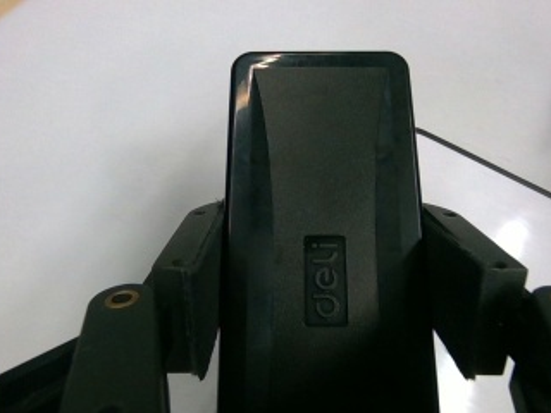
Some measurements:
<question>I need to know: is the black deli eraser seen at 322,233 over 5 inches from the camera? True or false?</question>
<answer>False.</answer>
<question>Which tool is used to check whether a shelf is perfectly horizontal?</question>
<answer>A spirit level</answer>
<question>Let me know the depth of pixel 500,269.</question>
<answer>2.4 inches.</answer>
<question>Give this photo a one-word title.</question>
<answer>Gripped</answer>
<question>Tell me how far into the scene pixel 377,76 sits, measured from the camera.</question>
<answer>3.5 inches.</answer>
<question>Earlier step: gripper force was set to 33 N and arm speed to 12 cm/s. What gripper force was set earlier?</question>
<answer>33 N</answer>
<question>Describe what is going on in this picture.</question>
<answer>A dark, rounded rectangular object with a raised brand name sits between two black gripper fingers. Beneath it is a plain, pale surface with some glare on the right. A thin dark line, like a cable, runs off to the right.</answer>
